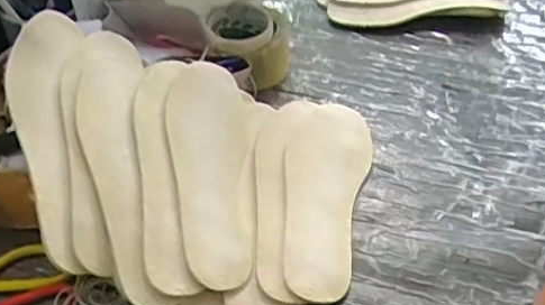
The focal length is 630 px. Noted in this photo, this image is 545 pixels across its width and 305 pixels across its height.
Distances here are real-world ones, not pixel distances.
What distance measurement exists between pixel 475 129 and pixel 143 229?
1.333 feet

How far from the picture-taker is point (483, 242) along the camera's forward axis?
2.057ft

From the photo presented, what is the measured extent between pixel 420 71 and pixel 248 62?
22.7cm

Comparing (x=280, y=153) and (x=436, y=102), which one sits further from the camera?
(x=436, y=102)

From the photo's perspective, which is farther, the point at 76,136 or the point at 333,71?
the point at 333,71

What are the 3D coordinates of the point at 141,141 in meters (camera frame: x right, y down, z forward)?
(-0.127, -0.010, 0.611)

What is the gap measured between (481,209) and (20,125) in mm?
463

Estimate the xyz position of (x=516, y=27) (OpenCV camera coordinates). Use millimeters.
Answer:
(340, -175, 876)

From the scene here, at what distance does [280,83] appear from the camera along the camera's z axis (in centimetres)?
78.8

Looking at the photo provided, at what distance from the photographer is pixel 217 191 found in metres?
0.622

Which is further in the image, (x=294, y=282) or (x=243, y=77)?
(x=243, y=77)

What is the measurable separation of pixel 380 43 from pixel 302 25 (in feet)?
0.374

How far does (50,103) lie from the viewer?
587 millimetres

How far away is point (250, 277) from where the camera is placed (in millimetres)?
591

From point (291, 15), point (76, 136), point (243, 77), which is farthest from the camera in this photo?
point (291, 15)

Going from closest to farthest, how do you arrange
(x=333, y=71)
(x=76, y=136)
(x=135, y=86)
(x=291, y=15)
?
(x=76, y=136) → (x=135, y=86) → (x=333, y=71) → (x=291, y=15)

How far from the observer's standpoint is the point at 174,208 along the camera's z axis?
592 mm

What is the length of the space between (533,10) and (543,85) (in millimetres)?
169

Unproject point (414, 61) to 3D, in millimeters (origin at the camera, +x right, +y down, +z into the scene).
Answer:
(183, -119, 815)

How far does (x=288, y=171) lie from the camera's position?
2.235 ft

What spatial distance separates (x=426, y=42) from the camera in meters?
0.838

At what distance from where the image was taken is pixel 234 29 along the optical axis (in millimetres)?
788

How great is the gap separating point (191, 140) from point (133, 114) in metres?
0.063
